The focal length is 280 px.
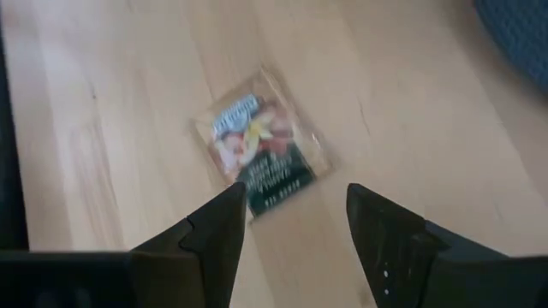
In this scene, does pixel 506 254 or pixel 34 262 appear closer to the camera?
pixel 34 262

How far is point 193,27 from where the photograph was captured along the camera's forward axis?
19.5 cm

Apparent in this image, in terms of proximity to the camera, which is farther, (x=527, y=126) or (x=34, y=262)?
(x=527, y=126)

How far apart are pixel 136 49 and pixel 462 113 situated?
219 mm

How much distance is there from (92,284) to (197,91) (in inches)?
6.58

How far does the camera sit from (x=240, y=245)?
0.097 m

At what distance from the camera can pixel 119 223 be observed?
0.639ft

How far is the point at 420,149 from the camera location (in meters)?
0.145

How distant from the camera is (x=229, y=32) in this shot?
186 millimetres

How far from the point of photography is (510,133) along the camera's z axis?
5.30 inches

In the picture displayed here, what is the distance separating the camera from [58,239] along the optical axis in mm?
209

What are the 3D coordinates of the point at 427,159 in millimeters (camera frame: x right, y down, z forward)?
(80, 3, 144)

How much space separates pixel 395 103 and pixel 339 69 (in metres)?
0.037

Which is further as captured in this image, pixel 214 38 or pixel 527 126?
pixel 214 38

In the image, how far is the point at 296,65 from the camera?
0.558 ft

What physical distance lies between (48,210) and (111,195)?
0.210ft

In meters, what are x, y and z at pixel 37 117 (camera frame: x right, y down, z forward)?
(-0.200, -0.030, 0.232)

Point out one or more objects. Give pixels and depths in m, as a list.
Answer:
- sachet (260, 154): 0.169 m
